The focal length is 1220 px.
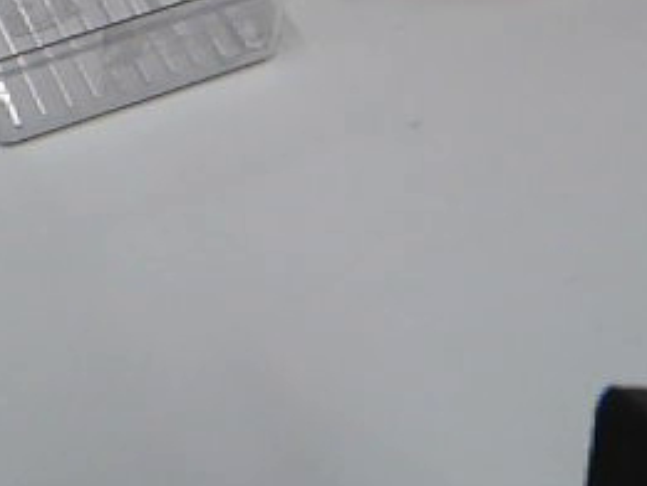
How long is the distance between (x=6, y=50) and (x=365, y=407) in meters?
0.211

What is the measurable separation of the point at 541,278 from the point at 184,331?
4.97 inches

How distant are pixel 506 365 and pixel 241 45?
0.161 metres

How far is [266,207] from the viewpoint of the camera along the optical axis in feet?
1.477

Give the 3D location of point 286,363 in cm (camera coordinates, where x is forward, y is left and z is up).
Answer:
(41.2, 1.3, -4.0)

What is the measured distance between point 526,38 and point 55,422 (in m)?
0.251

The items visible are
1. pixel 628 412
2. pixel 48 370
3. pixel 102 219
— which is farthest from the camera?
pixel 102 219

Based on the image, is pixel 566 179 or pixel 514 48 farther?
pixel 514 48

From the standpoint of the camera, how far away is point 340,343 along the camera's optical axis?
41.9 cm

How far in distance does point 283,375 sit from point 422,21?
7.12 inches

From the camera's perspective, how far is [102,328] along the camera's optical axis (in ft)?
1.358

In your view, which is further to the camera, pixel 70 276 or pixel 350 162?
pixel 350 162

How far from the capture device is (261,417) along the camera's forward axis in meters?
0.400

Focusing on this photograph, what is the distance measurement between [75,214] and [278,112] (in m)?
0.092

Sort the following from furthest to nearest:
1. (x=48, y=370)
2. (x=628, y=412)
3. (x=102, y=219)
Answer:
1. (x=102, y=219)
2. (x=48, y=370)
3. (x=628, y=412)

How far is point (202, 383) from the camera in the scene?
0.405 meters

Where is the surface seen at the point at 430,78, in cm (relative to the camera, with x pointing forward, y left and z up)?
(49.5, -4.2, 6.6)

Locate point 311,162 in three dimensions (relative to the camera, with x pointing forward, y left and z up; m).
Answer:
(0.465, 0.005, 0.031)

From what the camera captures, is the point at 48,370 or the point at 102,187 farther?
the point at 102,187

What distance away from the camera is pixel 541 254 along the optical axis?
0.448 m

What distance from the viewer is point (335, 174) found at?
462 millimetres

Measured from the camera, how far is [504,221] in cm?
45.5

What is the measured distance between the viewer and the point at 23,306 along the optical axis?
1.366ft
